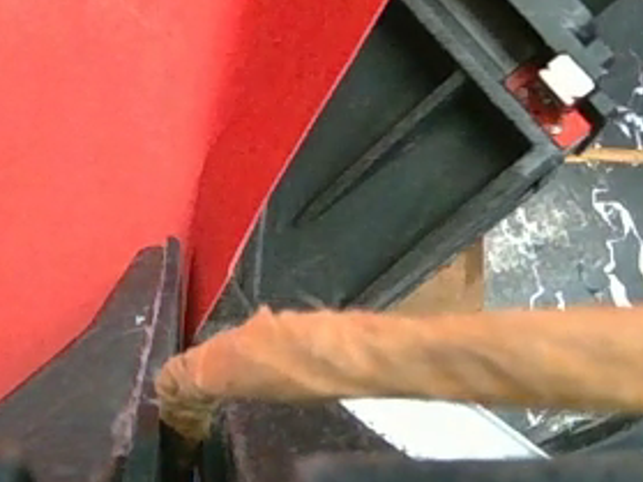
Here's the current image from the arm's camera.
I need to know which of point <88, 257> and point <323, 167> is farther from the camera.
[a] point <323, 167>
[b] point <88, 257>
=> a
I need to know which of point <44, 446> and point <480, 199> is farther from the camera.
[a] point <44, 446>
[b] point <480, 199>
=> b
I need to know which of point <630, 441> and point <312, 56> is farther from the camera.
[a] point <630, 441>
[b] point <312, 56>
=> a
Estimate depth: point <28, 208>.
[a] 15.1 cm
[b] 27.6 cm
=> a
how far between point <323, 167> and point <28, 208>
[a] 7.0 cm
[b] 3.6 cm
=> a
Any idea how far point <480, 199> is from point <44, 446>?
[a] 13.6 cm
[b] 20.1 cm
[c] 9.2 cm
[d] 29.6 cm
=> a
